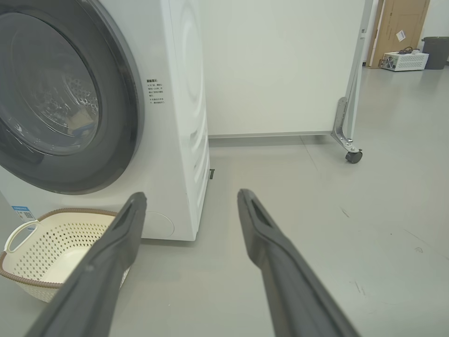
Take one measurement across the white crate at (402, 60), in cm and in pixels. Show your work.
Physical span ≈ 49.3 cm
Edges: (381, 62), (427, 59)
Apparent span = √((427 - 381)² + (62 - 59)²) = 46 px
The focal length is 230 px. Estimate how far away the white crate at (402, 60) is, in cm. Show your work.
Depth = focal length × physical span / apparent span = 230 × 49.3 / 46 = 246.5 cm
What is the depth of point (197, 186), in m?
0.670
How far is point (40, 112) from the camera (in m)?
0.588
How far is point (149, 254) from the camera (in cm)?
66.9
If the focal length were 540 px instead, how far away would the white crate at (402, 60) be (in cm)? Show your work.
Depth = focal length × physical span / apparent span = 540 × 49.3 / 46 = 578.7 cm
